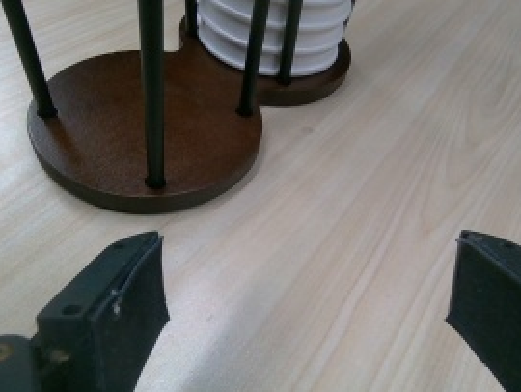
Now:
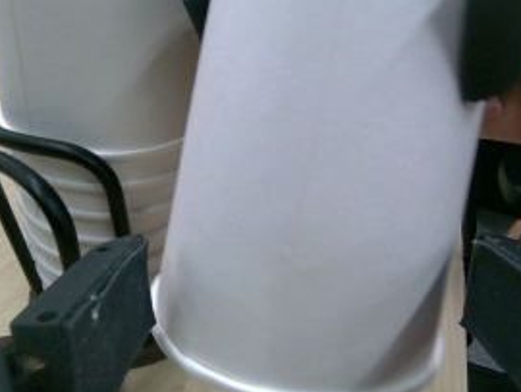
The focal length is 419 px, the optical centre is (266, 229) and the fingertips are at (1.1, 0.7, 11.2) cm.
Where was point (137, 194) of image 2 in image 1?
out of view
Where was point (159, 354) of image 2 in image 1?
[298, 99]
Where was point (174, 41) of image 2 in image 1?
out of view
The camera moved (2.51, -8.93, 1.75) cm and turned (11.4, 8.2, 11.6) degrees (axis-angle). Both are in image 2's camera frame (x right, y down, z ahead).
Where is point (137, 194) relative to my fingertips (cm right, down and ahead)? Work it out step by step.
In image 1: out of view, so can't triangulate
Depth by eye: about 16.6 cm
Right of the camera = (x - centre x) * depth / focal length = (137 - 266) * 16.6 / 419 = -5.1 cm
Down from the camera = (y - centre y) * depth / focal length = (194 - 229) * 16.6 / 419 = -1.4 cm
From the fingertips = (right, down, depth) - fingertips = (-5.1, -1.4, 16.6) - (1.1, 0.7, 11.2) = (-6.2, -2.1, 5.4) cm
Would closing now pinch that exact spot? no
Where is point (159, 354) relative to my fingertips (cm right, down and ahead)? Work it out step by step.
In image 1: (298, 99)
Lens distortion: small
Corrected for the turn = (298, 99) rotated by (-11.4, -8.2, -11.6) degrees = (220, 188)
Disparity in y = 188 - 354 = -166 px
Pixels from centre = 188 - 229 = -41 px
Depth = (focal length * move down - pixels from centre * move ahead) / disparity = (419 * (-8.93) - (-41) * 1.75) / (-166) = (-3741.67 - (-71.75)) / (-166) = -3669.92 / (-166) = 22.1 cm
Right of the camera = (x - centre x) * depth / focal length = (159 - 266) * 22.1 / 419 = -5.6 cm
Down from the camera = (y - centre y) * depth / focal length = (354 - 229) * 22.1 / 419 = 6.6 cm
From the fingertips = (right, down, depth) - fingertips = (-5.6, 6.6, 22.1) - (1.1, 0.7, 11.2) = (-6.7, 5.9, 10.9) cm
Would closing now pinch that exact spot? no
